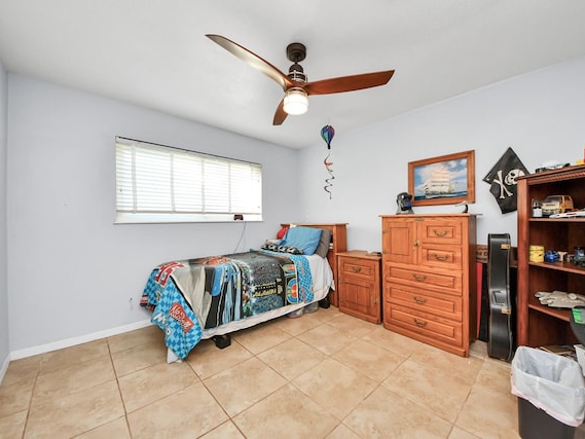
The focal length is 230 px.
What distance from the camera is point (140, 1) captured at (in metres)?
1.48

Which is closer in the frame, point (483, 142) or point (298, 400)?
point (298, 400)

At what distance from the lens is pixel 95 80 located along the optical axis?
7.67 ft

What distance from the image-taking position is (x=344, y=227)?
3546 millimetres

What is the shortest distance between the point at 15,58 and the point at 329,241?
3558mm

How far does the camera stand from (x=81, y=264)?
2504 millimetres

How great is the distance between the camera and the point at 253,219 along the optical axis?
390 cm

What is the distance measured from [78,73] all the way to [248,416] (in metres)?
3.17

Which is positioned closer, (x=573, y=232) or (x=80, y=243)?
(x=573, y=232)

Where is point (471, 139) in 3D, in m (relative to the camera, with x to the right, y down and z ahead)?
(1.93, -0.86, 2.44)

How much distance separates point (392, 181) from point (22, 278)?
4.07m

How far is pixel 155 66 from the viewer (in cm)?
210

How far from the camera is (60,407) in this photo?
64.2 inches

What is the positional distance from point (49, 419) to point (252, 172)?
325cm

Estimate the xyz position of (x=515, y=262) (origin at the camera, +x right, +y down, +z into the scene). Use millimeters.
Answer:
(2079, 402, 2098)

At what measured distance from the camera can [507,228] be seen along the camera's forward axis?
223 centimetres

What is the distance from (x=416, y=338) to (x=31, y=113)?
4351 mm

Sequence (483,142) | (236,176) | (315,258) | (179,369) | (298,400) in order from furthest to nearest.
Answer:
(236,176), (315,258), (483,142), (179,369), (298,400)

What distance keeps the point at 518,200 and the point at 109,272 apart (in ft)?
12.9

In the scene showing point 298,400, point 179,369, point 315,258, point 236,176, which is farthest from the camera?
point 236,176

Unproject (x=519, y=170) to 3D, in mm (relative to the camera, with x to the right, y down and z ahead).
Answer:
(2166, -468, 2146)

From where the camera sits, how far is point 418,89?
7.89ft
